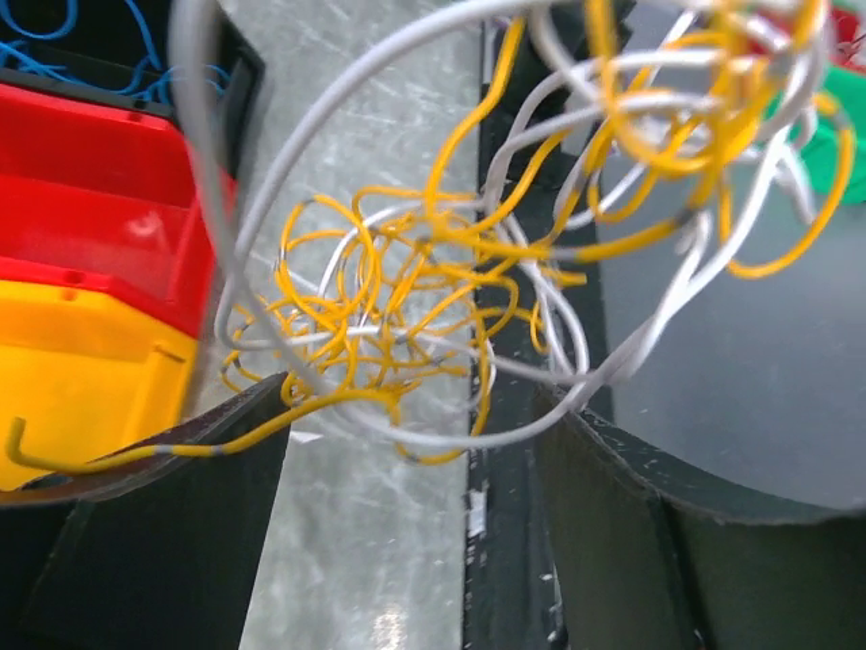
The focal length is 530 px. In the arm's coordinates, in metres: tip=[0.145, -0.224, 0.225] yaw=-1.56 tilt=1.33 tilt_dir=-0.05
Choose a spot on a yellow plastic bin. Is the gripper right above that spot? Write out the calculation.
Yellow plastic bin: at (95, 373)
Where the gripper would land: (335, 495)
Offset right in the image ≈ -0.155 m
Offset up in the image ≈ 0.064 m
Image right, in the arm's axes = (cos(yaw), sin(yaw)) = (cos(-1.56), sin(-1.56)) = (0.011, -1.000)
Image up, in the arm's axes = (-sin(yaw), cos(yaw)) = (1.000, 0.011)
Move = offset right * image right + offset up * image up = -0.155 * (0.011, -1.000) + 0.064 * (1.000, 0.011) = (0.062, 0.156) m
Target = tip + move = (0.145, -0.224) + (0.062, 0.156) = (0.207, -0.068) m
Distance to move = sqrt(0.062^2 + 0.156^2) = 0.168 m
Lined up (within 0.02 m)? 0.168 >= 0.02, so no
